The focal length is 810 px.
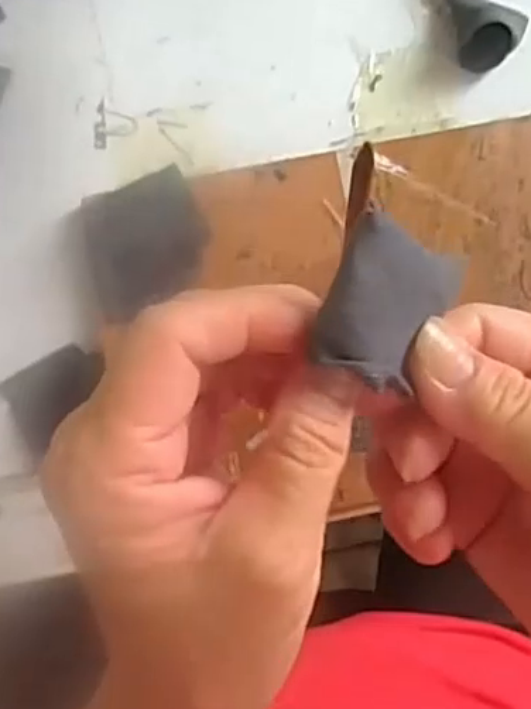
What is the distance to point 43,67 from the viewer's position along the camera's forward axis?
434mm

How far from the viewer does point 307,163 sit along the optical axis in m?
0.412

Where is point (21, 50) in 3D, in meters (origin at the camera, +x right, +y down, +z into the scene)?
(-0.133, -0.166, 0.435)

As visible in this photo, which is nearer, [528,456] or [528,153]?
[528,456]

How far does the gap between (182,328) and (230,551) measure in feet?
0.158

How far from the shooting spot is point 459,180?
0.409m

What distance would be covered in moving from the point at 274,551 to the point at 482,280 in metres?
0.265

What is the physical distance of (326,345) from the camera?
0.575ft

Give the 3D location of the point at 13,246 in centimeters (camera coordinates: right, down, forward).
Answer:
(-13.2, -5.7, 42.4)

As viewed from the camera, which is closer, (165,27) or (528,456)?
(528,456)

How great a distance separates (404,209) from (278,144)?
0.251ft

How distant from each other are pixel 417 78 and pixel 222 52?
10.6 cm

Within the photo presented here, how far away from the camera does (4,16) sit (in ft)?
1.425

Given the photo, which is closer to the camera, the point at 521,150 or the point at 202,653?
the point at 202,653

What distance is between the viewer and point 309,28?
430 millimetres

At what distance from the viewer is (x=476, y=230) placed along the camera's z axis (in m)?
0.405

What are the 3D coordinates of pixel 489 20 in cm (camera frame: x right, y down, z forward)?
(11.4, -17.0, 39.9)

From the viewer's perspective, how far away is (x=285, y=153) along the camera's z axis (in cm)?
42.5

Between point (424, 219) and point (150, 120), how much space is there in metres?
0.156

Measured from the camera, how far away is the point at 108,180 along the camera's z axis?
42.6 cm

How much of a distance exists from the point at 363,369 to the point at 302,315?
0.018 m
